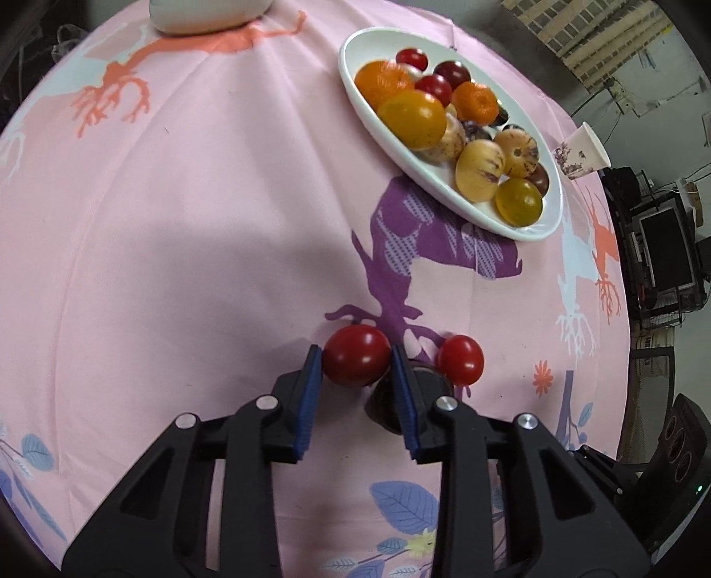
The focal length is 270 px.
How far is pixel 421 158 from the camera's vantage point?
17.7 centimetres

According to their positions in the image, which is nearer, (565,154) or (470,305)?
(470,305)

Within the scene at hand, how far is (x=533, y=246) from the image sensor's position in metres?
0.220

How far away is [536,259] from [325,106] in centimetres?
22.6

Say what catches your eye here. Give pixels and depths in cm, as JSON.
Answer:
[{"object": "dark purple wrinkled fruit", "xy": [385, 407], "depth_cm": 12.3}, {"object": "white oval plate", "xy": [444, 189], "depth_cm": 14.4}, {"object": "red cherry tomato", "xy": [355, 355], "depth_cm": 11.8}]

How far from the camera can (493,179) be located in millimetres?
153

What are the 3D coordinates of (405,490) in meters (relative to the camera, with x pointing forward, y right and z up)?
(0.133, 0.032, -0.130)

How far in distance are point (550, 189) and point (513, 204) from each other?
0.109m

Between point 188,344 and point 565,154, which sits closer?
point 188,344

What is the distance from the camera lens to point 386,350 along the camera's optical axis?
0.404 ft

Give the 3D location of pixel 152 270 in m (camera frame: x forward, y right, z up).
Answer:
(0.110, -0.102, 0.006)

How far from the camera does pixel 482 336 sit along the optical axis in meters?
0.174

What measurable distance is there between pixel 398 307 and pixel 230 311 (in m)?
0.091

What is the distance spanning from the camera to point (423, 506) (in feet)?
0.435

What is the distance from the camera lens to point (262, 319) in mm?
128

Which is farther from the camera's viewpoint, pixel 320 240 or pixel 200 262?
pixel 320 240

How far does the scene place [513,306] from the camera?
0.631 ft

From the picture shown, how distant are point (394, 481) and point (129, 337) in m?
0.168
